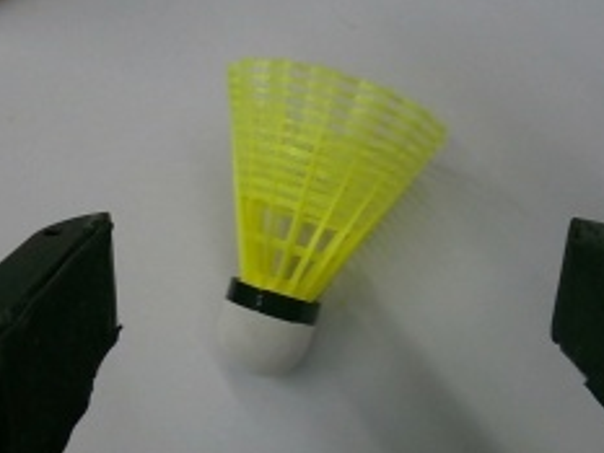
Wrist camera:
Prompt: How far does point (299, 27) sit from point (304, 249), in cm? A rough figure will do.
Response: Approximately 11 cm.

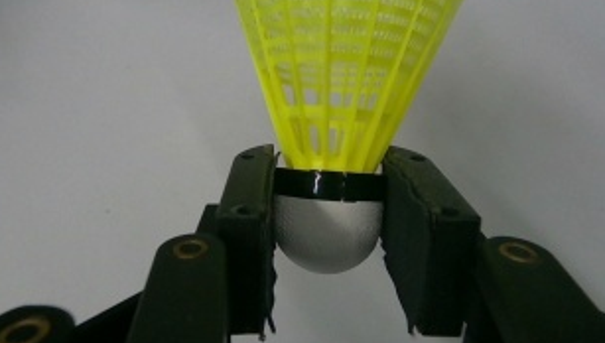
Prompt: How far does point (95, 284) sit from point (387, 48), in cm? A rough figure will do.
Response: Approximately 16 cm.

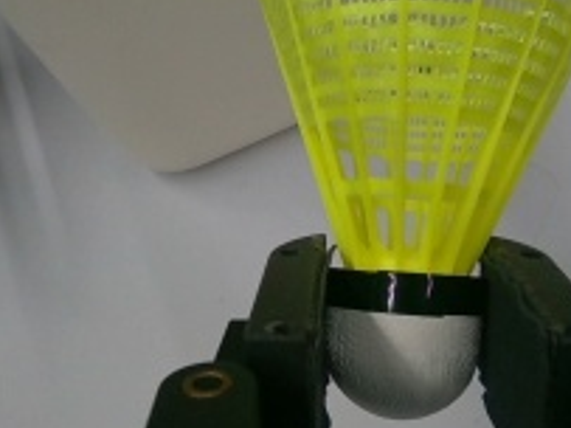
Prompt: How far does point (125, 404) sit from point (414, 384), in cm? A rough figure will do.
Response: Approximately 21 cm.

